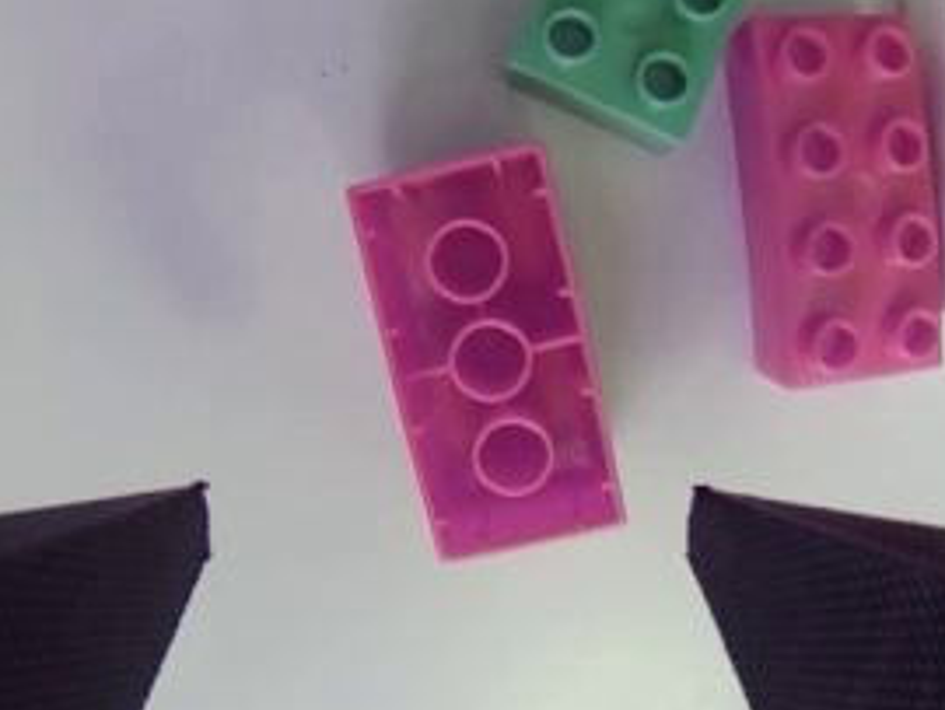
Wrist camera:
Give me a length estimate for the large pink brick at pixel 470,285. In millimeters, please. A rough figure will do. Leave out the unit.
62

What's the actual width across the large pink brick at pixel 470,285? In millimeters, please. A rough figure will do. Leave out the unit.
32

